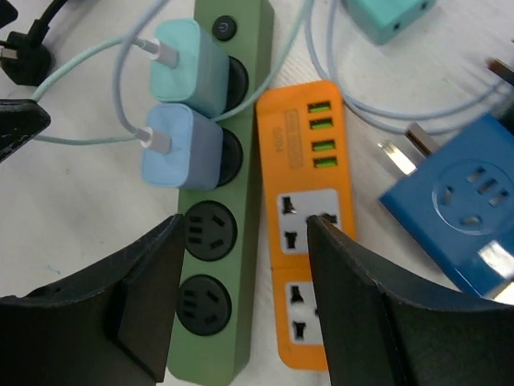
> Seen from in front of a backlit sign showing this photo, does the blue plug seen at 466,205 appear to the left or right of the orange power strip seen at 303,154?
right
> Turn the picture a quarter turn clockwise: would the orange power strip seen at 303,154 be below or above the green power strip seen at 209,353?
below
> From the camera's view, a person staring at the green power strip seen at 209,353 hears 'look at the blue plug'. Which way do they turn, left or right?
right
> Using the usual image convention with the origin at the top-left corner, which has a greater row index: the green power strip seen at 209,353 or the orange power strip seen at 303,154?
the green power strip
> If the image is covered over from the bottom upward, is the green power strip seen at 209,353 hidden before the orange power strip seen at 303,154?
yes
